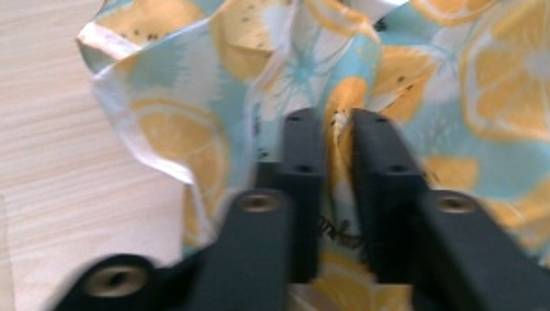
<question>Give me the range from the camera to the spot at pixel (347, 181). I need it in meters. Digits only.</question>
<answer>0.104</answer>
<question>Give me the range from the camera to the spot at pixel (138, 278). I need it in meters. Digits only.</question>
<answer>0.063</answer>
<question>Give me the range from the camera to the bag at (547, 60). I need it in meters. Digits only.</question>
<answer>0.138</answer>
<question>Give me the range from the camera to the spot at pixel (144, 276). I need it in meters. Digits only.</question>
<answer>0.063</answer>
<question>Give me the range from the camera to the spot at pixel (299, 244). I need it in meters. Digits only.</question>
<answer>0.086</answer>
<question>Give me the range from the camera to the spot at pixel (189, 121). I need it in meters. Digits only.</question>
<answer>0.164</answer>
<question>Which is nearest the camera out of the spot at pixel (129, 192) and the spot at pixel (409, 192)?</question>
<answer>spot at pixel (409, 192)</answer>
